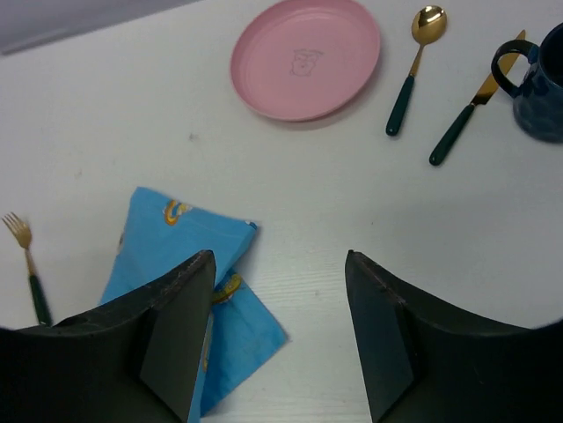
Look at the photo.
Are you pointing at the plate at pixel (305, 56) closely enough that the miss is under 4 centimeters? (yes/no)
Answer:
no
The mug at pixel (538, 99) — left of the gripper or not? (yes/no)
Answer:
no
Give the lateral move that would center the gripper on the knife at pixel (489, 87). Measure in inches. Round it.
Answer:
9 inches right
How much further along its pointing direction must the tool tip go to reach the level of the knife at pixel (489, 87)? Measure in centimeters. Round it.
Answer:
roughly 27 centimeters
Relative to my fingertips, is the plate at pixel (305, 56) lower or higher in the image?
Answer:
higher
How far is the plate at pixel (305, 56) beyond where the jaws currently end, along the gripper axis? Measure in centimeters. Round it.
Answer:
roughly 38 centimeters
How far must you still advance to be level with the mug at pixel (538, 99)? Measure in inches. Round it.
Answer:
roughly 8 inches
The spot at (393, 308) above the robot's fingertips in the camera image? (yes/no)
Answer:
no
